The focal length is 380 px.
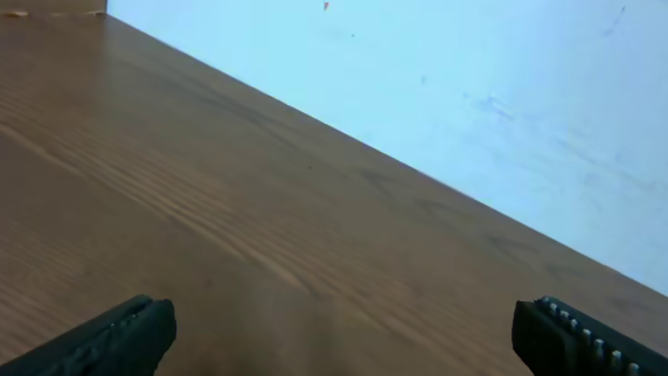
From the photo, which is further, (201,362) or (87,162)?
(87,162)

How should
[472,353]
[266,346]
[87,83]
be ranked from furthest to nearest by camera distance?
[87,83] → [472,353] → [266,346]

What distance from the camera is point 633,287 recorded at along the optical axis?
0.58 m

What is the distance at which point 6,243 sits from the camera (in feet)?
0.85

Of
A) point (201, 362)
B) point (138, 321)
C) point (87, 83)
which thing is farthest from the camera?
point (87, 83)

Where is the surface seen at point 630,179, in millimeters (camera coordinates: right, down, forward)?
(438, -13, 542)

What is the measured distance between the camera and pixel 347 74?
584 millimetres

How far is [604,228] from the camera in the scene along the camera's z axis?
1.910ft

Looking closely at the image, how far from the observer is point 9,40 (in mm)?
468

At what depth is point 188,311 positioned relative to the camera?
0.884 ft

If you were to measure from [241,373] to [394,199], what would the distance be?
319 millimetres

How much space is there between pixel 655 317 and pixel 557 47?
1.353ft

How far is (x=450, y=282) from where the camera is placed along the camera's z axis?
1.354 feet

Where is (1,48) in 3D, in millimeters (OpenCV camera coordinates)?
(-383, -161, 444)

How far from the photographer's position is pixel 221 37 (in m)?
0.61

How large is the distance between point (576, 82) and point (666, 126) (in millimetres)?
138

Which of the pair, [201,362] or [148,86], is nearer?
[201,362]

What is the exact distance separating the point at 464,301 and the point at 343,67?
377 mm

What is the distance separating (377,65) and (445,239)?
27.5cm

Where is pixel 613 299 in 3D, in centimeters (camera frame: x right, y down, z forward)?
(39.8, 15.9, 52.3)

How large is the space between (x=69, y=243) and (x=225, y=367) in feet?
0.48

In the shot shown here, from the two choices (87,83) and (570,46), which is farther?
(570,46)

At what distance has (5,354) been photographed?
209 mm
